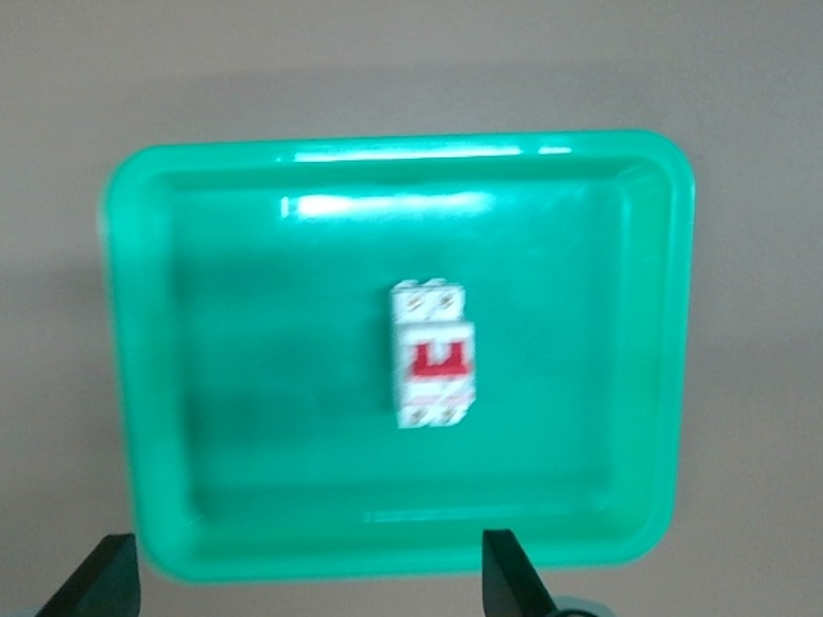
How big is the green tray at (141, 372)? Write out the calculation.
Physical span ≈ 33.7 cm
Edge pixels: (117, 366), (684, 346)
Apparent span = √((684 − 117)² + (366 − 346)²) = 567 px
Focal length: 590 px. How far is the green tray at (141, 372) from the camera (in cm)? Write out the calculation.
Distance = focal length × physical span / apparent span = 590 × 33.7 / 567 = 35.1 cm
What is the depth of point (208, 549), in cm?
37.1
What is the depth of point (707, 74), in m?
0.344
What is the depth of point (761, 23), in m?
0.340
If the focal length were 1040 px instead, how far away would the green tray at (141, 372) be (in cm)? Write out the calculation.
Distance = focal length × physical span / apparent span = 1040 × 33.7 / 567 = 61.8 cm
